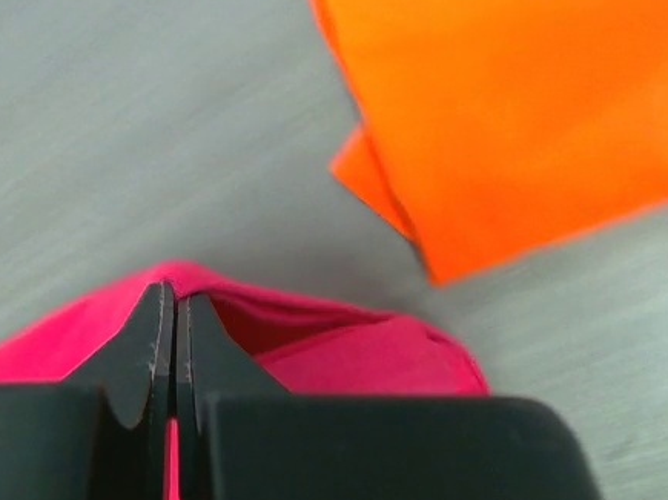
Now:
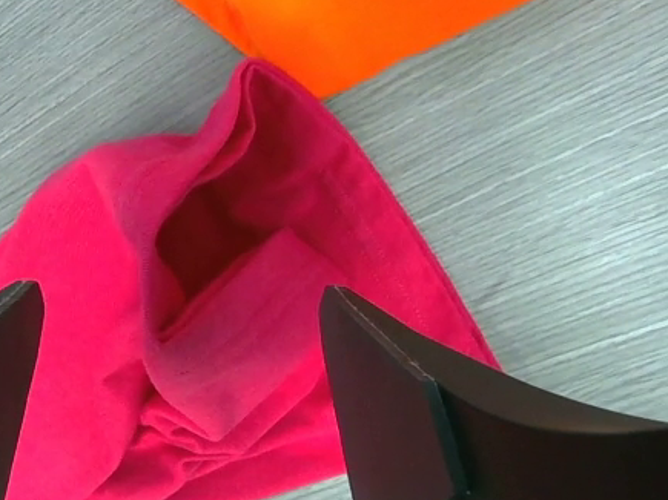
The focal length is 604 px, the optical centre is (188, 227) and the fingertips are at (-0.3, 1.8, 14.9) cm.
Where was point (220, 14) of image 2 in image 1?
[382, 202]
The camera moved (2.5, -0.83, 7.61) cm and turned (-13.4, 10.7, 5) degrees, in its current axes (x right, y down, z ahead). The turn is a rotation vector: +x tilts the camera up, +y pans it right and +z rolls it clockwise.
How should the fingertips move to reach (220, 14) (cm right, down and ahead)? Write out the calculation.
Same point in image 1: (382, 202)
Lens distortion: small
With the camera's turn undone = (382, 202) rotated by (13.4, -10.7, -5) degrees = (259, 48)
Parallax in x = 259 − 220 = 39 px
Pixels from centre = 259 − 188 = 71 px
Depth = (focal length × move right − pixels from centre × move ahead) / parallax = (604 × 2.5 − 71 × 7.61) / 39 = (1510 − 540.31) / 39 = 969.69 / 39 = 24.9 cm
Right of the camera = (x − centre x) × depth / focal length = (220 − 188) × 24.9 / 604 = 1.3 cm
Down from the camera = (y − centre y) × depth / focal length = (14 − 227) × 24.9 / 604 = -8.8 cm
From the fingertips = (right, down, depth) − fingertips = (1.3, -8.8, 24.9) − (-0.3, 1.8, 14.9) = (1.6, -10.6, 10.0) cm
Is that point where the fingertips would close? no
